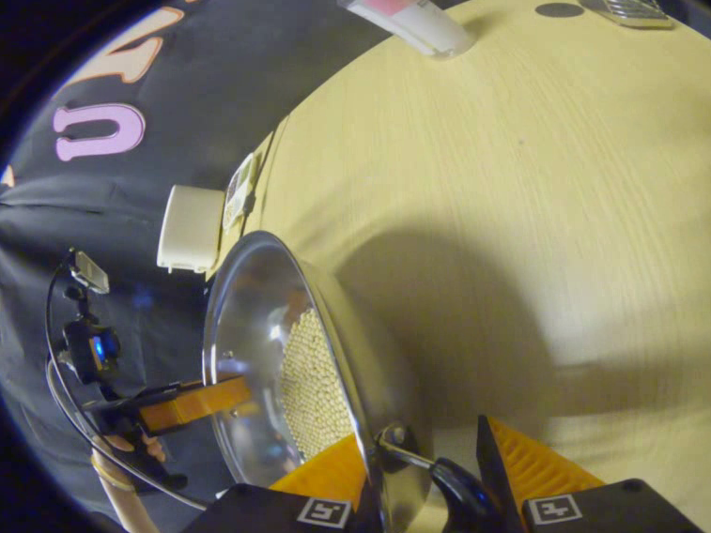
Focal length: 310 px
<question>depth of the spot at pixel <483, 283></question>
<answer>Looks like 191 mm.</answer>
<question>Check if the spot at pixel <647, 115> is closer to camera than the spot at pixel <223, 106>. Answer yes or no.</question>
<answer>yes</answer>
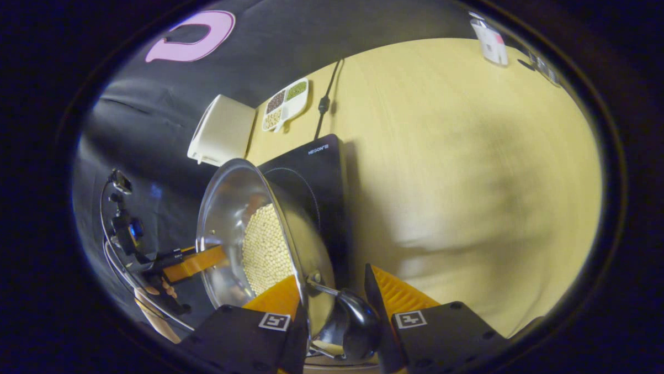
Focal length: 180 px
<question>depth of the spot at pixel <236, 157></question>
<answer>Looks like 448 mm.</answer>
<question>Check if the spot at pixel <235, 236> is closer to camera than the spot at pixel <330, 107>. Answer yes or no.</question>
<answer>yes</answer>
